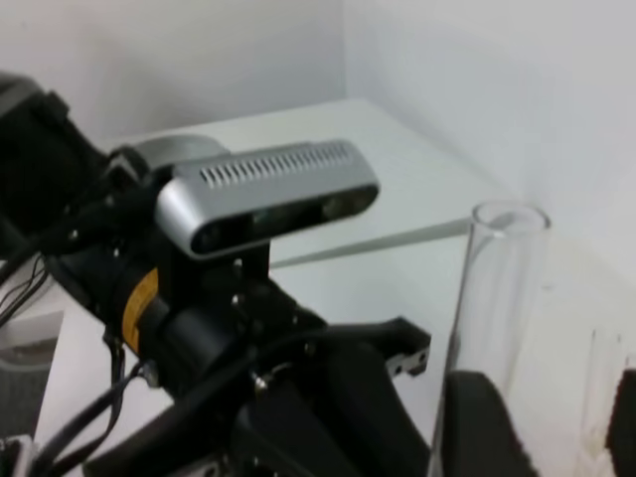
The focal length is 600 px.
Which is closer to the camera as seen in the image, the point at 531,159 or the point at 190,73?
the point at 531,159

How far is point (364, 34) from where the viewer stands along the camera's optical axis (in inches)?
51.45

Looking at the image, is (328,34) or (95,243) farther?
(328,34)

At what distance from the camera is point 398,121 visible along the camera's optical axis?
124.1 centimetres

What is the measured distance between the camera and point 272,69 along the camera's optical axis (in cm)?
138.0

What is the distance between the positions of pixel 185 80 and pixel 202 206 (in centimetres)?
119.8

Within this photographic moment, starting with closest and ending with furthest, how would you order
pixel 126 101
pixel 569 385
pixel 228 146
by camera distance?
pixel 569 385 < pixel 228 146 < pixel 126 101

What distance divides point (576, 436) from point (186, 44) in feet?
3.616

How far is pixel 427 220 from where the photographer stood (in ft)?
2.875

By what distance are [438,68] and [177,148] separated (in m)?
0.487

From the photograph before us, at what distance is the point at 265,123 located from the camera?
1263 millimetres

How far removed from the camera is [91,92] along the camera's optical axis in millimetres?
1297

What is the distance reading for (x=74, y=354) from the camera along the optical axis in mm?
641

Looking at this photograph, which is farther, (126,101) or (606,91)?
(126,101)

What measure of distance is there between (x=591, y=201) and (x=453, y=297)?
205mm

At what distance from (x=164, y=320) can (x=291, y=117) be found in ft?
3.529

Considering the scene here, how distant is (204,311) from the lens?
26.1 cm

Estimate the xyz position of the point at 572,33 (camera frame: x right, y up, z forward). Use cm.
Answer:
(30.7, 25.7, 70.3)

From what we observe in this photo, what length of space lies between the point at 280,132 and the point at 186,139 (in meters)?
0.195

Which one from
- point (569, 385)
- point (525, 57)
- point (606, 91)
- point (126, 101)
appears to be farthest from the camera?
point (126, 101)

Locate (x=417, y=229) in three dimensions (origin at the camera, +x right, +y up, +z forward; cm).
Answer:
(15.6, 3.8, 85.5)

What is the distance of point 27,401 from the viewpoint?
5.440ft

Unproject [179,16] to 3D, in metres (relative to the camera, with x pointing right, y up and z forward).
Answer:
(-0.266, 0.498, 1.266)
